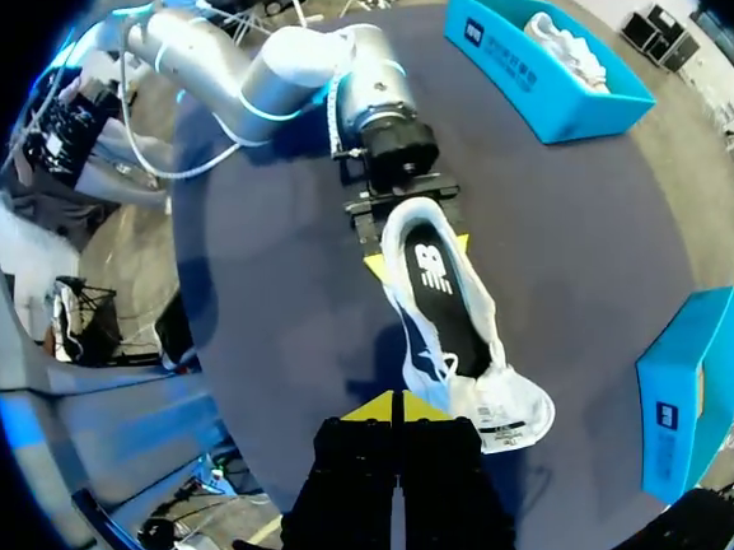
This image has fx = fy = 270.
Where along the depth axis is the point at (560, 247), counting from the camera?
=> It's 310 millimeters away.
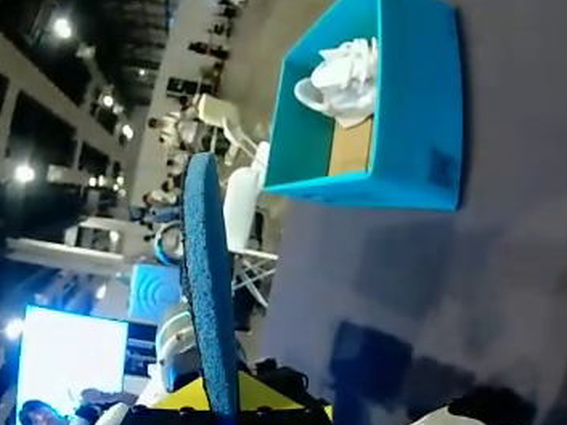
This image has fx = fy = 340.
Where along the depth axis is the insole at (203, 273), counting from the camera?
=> It's 79 millimeters away.
